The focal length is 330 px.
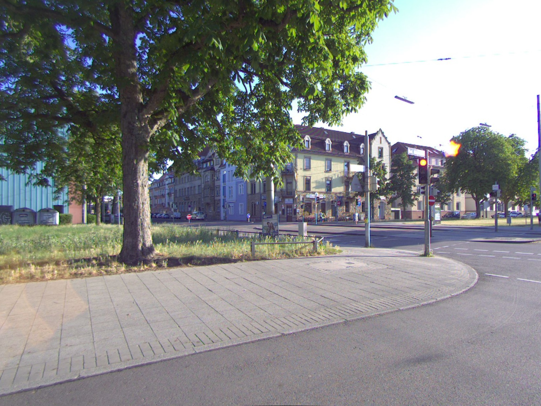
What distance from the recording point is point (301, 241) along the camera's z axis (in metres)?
11.2

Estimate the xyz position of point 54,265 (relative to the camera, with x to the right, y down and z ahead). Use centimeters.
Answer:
(-443, 123, 709)

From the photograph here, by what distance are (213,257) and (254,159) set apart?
15.2 ft

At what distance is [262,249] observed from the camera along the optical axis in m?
9.48

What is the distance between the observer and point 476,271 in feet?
25.1

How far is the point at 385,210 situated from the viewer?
65878 millimetres

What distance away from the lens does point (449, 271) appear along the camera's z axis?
748cm

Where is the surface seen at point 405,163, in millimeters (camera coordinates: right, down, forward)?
(19932, -5588, 48107)

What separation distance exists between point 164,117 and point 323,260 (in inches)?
208

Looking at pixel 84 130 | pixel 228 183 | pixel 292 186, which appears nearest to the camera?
pixel 84 130

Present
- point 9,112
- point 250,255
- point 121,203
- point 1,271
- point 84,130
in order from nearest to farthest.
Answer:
point 1,271 < point 121,203 < point 250,255 < point 9,112 < point 84,130

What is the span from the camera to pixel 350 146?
206ft

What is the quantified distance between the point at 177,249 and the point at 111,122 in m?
4.33

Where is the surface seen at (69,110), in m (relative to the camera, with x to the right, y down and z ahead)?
(-5.89, -2.60, 10.12)

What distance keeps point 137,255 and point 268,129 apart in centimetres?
555

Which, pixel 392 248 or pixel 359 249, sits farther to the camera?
pixel 392 248

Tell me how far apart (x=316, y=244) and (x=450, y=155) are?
56.3 meters

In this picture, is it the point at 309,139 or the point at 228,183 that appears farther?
the point at 228,183

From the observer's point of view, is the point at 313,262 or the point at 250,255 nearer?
the point at 313,262

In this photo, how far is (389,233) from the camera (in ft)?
62.4

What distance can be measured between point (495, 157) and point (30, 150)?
61427 mm

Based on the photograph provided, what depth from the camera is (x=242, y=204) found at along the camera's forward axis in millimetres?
67734

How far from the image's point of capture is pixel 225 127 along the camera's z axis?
12.4m
